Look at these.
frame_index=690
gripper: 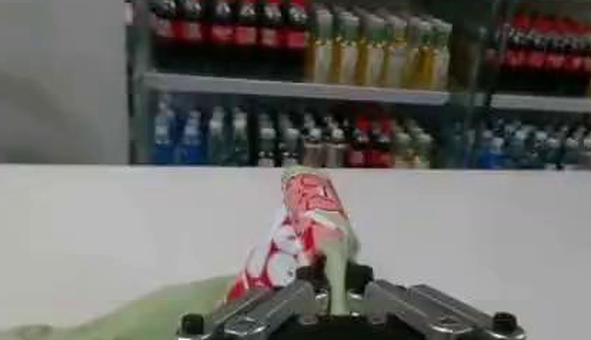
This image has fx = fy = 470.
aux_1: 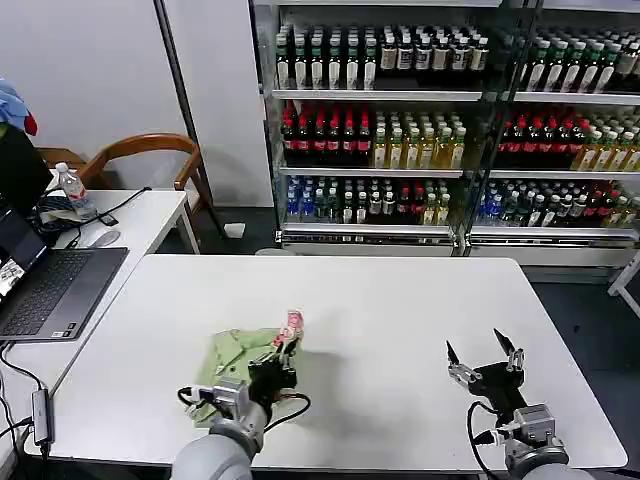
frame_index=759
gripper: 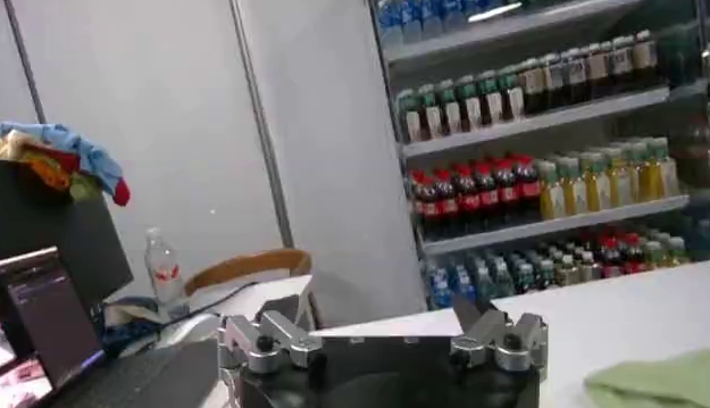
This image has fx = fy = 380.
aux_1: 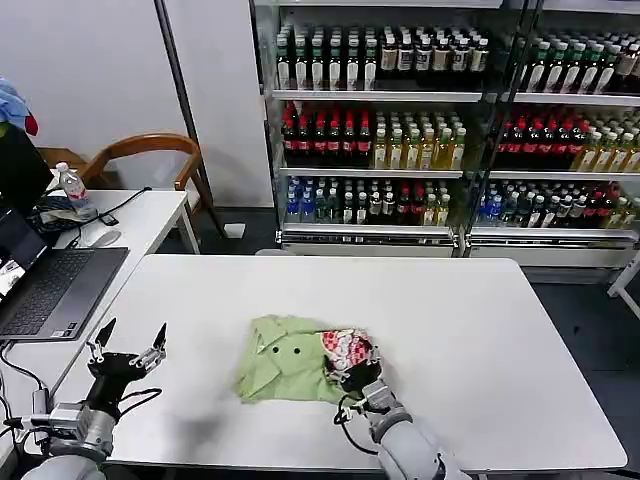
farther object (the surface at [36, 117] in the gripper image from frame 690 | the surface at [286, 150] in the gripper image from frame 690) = surface at [36, 117] in the gripper image from frame 690
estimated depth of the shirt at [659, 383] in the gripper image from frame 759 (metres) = 0.35
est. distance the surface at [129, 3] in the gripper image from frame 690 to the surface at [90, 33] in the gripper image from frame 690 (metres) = 0.72
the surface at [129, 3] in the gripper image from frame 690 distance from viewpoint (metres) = 1.08
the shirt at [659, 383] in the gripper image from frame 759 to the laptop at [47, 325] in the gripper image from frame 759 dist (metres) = 0.81
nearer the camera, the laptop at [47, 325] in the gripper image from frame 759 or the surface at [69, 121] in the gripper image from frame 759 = laptop at [47, 325] in the gripper image from frame 759
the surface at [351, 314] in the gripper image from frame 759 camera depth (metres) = 1.99
